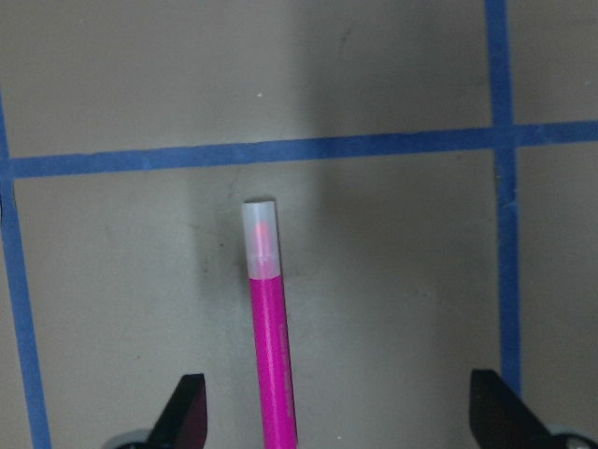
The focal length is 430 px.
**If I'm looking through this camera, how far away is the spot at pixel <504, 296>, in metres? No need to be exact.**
0.21 metres

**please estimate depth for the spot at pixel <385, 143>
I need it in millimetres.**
205 millimetres

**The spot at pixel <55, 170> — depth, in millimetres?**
210 millimetres

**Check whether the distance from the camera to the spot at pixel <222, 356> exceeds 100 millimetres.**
yep

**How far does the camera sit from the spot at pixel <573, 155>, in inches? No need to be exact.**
8 inches

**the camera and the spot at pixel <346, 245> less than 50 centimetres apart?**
yep

